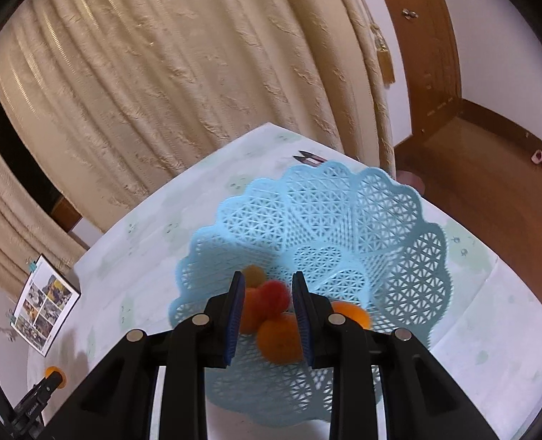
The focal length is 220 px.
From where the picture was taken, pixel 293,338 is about 13 cm away.
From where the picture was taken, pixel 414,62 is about 84 cm away.
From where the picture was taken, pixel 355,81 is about 63 cm away.
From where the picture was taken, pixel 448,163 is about 106 cm away.
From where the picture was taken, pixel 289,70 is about 59 cm away.
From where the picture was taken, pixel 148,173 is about 64 cm away.
